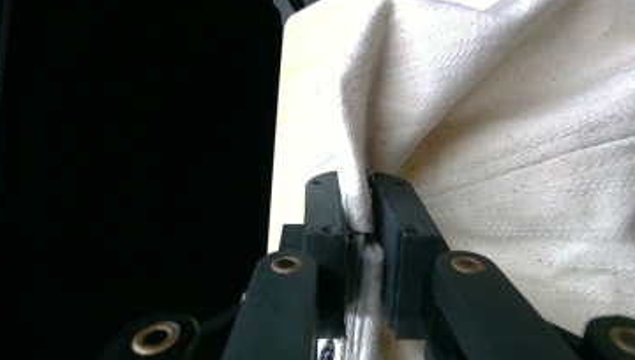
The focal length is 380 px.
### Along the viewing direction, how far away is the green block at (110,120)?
not in the image

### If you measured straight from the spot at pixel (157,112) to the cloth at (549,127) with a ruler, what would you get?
1200 millimetres

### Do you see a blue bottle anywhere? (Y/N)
N

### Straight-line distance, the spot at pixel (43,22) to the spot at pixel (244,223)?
813 millimetres

